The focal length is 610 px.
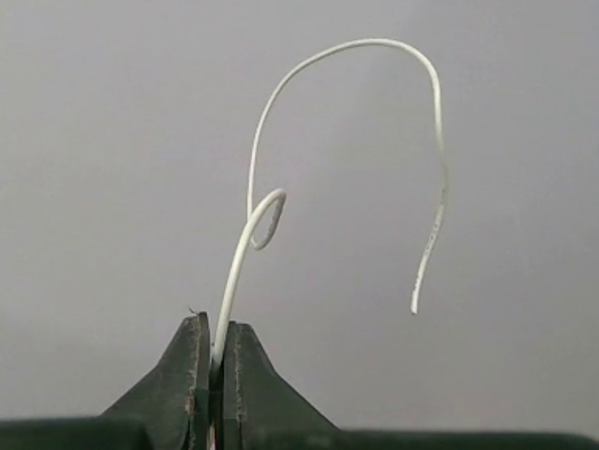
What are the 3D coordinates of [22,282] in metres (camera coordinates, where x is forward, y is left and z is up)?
(0.518, 0.247, -0.051)

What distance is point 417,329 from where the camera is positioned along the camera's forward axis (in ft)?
1.860

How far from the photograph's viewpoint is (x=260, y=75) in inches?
18.82

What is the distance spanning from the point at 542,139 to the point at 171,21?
307 mm

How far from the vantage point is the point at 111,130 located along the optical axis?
48.1 cm

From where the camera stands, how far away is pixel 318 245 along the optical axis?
0.529 m

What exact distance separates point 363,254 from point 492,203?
0.114 metres

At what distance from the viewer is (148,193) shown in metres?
0.501

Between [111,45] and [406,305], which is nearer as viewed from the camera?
[111,45]

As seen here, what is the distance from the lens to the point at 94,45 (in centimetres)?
45.8

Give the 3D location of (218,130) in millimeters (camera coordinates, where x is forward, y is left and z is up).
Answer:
(489, 65, 75)

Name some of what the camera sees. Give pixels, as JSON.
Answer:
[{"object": "white cable", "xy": [355, 44]}]

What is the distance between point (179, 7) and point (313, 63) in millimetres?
109

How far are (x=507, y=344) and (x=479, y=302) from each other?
5.5cm

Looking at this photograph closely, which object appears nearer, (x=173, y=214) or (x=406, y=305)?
(x=173, y=214)

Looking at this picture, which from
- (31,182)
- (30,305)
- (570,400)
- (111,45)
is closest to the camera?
(111,45)

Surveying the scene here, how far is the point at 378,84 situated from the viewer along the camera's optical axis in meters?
0.488

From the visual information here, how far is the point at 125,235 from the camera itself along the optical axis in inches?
20.15
